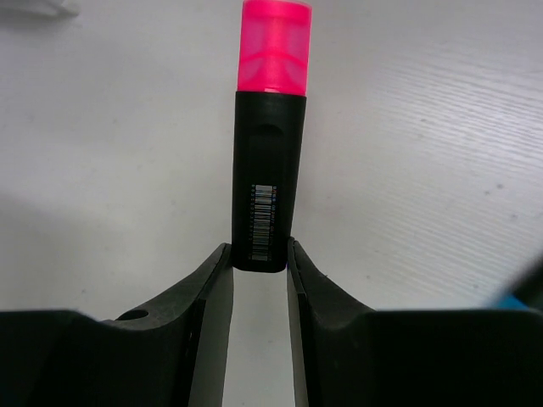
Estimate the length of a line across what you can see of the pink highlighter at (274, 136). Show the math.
Physical size: about 2.6 cm
Edge pixels: (234, 133), (301, 138)
Apparent size = sqrt((301 - 234)^2 + (138 - 133)^2) = 67 px
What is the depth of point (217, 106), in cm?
23.0
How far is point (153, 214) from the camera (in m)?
0.256
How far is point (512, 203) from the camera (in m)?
0.183
